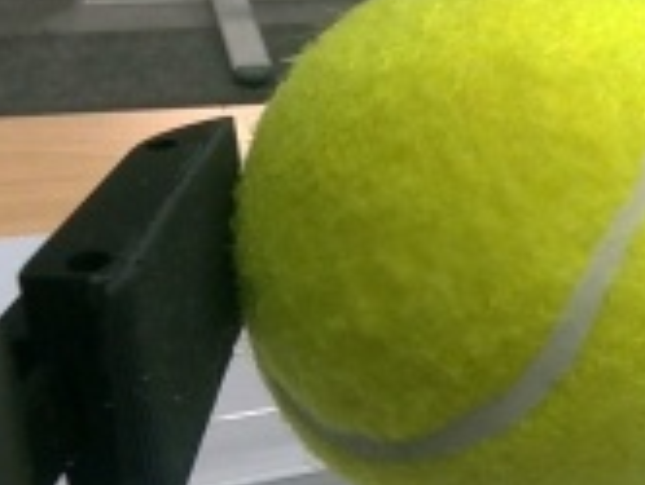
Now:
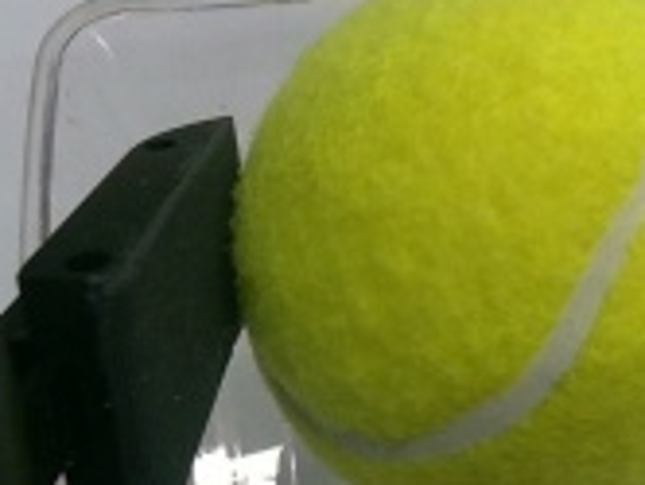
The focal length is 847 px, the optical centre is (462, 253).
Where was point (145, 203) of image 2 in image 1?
on the gripper
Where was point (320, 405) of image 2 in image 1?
on the gripper
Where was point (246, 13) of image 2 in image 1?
out of view
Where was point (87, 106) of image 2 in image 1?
out of view
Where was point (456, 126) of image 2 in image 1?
moved
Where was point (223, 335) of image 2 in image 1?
on the gripper
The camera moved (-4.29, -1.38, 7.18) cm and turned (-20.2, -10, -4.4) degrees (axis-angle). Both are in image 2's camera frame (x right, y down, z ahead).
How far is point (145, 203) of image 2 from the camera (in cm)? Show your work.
Same point in image 1: it moves with the camera, so can't triangulate
Depth by eye ≈ 8.6 cm
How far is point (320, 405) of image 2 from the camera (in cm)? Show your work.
Same point in image 1: it moves with the camera, so can't triangulate
Depth by eye ≈ 9.4 cm
